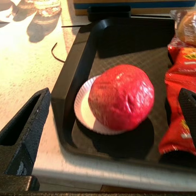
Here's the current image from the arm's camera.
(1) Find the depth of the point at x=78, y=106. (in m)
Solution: 0.250m
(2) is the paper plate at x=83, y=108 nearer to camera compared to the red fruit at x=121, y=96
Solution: No
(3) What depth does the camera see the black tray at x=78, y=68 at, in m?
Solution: 0.278m
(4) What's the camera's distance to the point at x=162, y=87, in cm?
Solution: 27.0cm
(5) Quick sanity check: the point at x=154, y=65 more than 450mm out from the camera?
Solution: No
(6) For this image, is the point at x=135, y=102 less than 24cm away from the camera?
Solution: Yes
